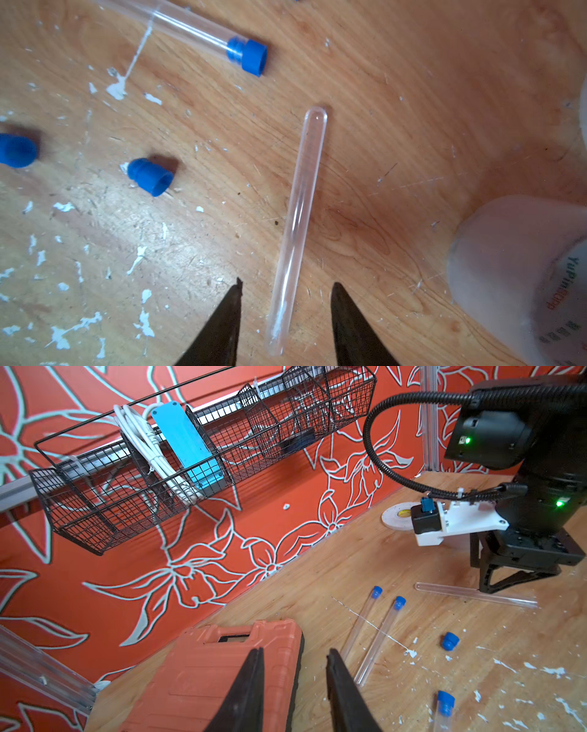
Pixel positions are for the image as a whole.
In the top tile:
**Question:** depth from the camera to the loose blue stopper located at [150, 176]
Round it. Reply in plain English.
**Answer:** It's about 5 inches away.

